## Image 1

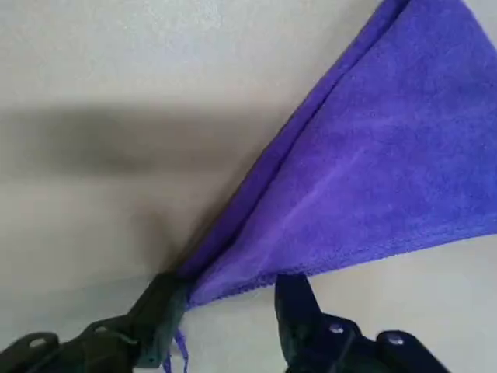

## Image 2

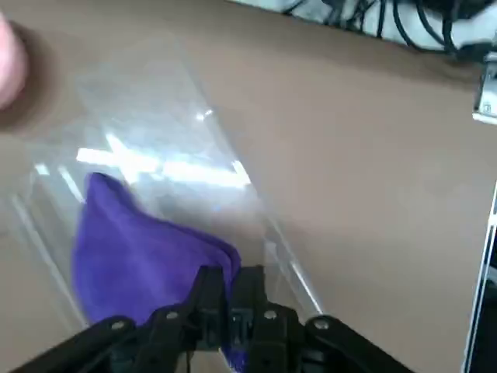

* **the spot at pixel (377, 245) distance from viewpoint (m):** 0.37
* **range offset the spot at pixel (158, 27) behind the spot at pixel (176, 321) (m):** 0.26
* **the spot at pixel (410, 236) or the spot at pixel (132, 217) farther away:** spot at pixel (410, 236)
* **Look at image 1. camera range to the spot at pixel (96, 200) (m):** 0.13
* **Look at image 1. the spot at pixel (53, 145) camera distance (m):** 0.12
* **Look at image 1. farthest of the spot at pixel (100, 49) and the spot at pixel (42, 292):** spot at pixel (42, 292)
